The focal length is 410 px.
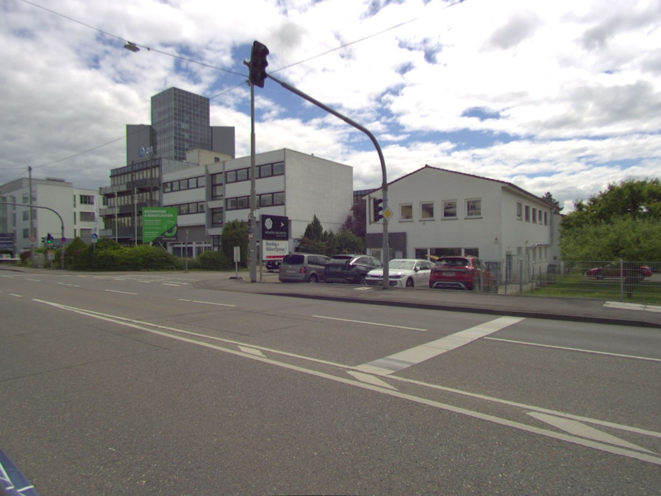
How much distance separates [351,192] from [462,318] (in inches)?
2019

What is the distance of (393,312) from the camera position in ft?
35.5

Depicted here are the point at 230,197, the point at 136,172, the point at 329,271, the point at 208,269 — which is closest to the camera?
the point at 329,271

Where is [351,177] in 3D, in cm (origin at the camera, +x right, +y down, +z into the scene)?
(308, -1003, 6000)

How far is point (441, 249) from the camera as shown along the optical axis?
38.2 metres

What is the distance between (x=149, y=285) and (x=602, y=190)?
87.5ft

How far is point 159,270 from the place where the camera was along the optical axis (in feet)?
111

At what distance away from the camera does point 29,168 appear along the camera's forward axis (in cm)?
4225

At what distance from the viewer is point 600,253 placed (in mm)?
15769

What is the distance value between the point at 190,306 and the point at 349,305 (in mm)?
4686

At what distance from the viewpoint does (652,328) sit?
27.3 ft

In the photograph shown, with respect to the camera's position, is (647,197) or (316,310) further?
(647,197)

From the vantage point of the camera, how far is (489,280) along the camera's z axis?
44.4 feet

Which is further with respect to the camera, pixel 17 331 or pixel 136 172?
pixel 136 172

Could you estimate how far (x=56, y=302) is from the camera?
12.5 m

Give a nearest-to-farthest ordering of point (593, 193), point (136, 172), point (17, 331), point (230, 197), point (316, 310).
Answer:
point (17, 331) → point (316, 310) → point (593, 193) → point (230, 197) → point (136, 172)

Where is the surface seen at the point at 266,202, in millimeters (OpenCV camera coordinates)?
(-8645, -5886, 55035)

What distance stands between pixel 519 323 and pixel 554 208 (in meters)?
40.4

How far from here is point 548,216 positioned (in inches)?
1732

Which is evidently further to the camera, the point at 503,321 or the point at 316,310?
the point at 316,310

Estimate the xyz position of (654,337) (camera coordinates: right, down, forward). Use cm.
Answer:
(572, 154, 745)

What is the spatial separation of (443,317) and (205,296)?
9.07 m

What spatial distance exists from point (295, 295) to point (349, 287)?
2.48m
